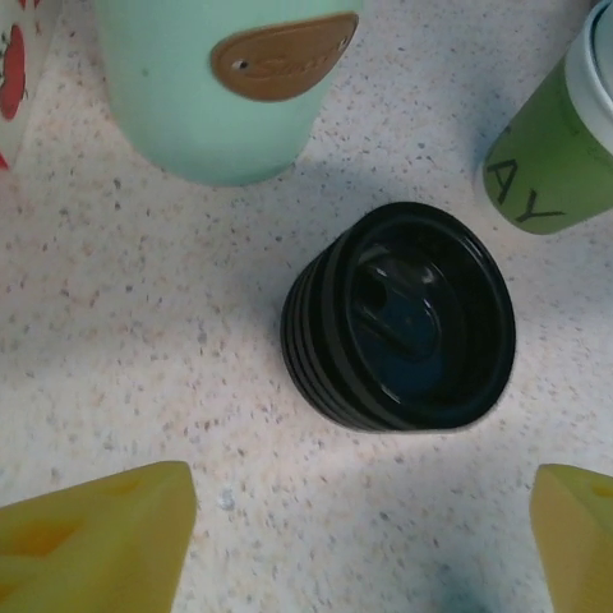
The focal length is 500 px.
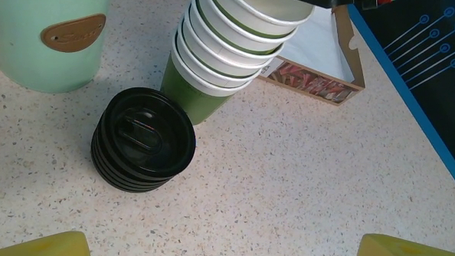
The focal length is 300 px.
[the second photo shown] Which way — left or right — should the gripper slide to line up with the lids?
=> Left.
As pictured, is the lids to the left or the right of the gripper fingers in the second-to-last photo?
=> Right.
